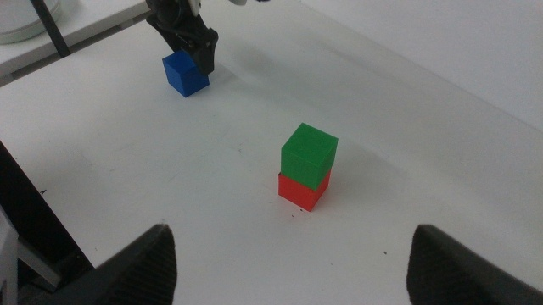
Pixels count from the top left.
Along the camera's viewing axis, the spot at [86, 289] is 8.0 centimeters out.
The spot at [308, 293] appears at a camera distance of 43.8 centimeters.
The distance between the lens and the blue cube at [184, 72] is 60.0 centimeters.
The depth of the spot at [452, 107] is 64.1 centimeters.
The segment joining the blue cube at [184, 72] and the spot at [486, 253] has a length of 48.9 centimeters.
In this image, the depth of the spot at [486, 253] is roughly 47.8 centimeters.
